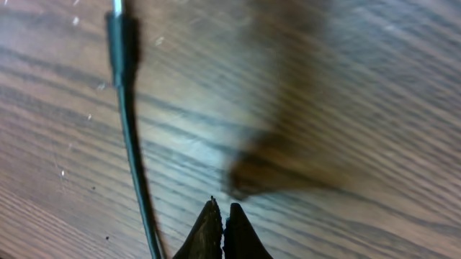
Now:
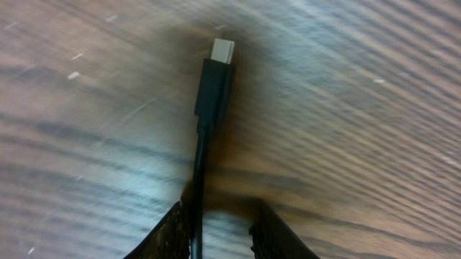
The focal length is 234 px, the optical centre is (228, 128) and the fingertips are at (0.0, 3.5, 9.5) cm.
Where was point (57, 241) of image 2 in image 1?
[79, 168]
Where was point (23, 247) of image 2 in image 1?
[58, 169]
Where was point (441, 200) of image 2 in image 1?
[456, 178]
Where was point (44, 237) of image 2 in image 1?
[70, 164]
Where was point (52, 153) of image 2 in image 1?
[67, 94]
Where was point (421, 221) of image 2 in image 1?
[425, 198]
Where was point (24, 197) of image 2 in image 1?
[52, 129]
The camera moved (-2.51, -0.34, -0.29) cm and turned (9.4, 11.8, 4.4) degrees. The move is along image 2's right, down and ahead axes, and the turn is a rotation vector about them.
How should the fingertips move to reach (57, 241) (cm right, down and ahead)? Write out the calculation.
In image 1: (79, 168)
Lens distortion: small
Corrected for the turn = (79, 168) rotated by (-9.4, -11.8, -4.4) degrees = (-5, 237)
Parallax in x = -5 - 57 = -62 px
Pixels from centre = -5 - 228 = -233 px
Depth = (focal length * move right - pixels from centre * move ahead) / parallax = (234 * (-2.51) - (-233) * (-0.29)) / (-62) = (-587.34 - 67.57) / (-62) = -654.91 / (-62) = 10.6 cm
Right of the camera = (x - centre x) * depth / focal length = (57 - 228) * 10.6 / 234 = -7.7 cm
Down from the camera = (y - centre y) * depth / focal length = (241 - 128) * 10.6 / 234 = 5.1 cm
From the fingertips = (right, down, depth) - fingertips = (-7.7, 5.1, 10.6) - (0.0, 3.5, 9.5) = (-7.7, 1.6, 1.1) cm
Is that point where the fingertips would close? no
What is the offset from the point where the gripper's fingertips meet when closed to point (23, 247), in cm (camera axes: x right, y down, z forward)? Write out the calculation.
In image 1: (58, 169)
Lens distortion: small
Corrected for the turn = (58, 169) rotated by (-9.4, -11.8, -4.4) degrees = (-37, 243)
Parallax in x = -37 - 23 = -60 px
Pixels from centre = -37 - 228 = -265 px
Depth = (focal length * move right - pixels from centre * move ahead) / parallax = (234 * (-2.51) - (-265) * (-0.29)) / (-60) = (-587.34 - 76.85) / (-60) = -664.19 / (-60) = 11.1 cm
Right of the camera = (x - centre x) * depth / focal length = (23 - 228) * 11.1 / 234 = -9.7 cm
Down from the camera = (y - centre y) * depth / focal length = (247 - 128) * 11.1 / 234 = 5.6 cm
From the fingertips = (right, down, depth) - fingertips = (-9.7, 5.6, 11.1) - (0.0, 3.5, 9.5) = (-9.7, 2.1, 1.6) cm
Is that point where the fingertips would close? no
